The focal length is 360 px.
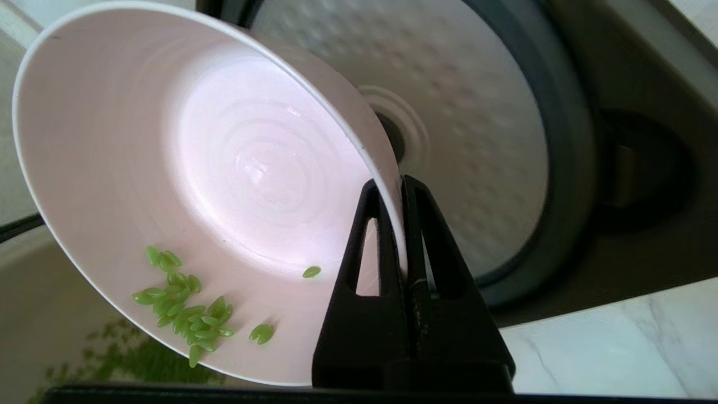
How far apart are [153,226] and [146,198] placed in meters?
0.012

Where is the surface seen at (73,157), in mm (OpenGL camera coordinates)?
(-101, 16, -126)

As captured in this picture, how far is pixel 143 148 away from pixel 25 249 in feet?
0.417

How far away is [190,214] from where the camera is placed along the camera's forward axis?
16.2 cm

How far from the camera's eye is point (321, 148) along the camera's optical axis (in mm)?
142

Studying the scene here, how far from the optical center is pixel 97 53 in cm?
10.8

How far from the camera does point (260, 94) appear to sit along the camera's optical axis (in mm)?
134

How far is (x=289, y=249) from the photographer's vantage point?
0.166m

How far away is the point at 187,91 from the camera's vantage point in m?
0.139

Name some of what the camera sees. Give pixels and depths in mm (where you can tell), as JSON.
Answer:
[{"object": "dimpled silver underside", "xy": [482, 141]}, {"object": "pale-pink bowl", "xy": [224, 169], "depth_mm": 156}]

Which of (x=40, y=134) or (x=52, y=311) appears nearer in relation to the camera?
(x=40, y=134)

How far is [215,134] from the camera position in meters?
0.148

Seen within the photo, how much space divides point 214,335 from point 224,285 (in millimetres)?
22

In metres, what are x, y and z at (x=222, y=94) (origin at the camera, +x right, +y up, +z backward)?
(-0.053, 0.041, -0.138)

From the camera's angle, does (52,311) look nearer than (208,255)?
No

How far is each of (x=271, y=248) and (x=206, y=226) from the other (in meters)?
0.031

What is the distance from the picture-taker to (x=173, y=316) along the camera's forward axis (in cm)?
14.1

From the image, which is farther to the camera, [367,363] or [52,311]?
[52,311]
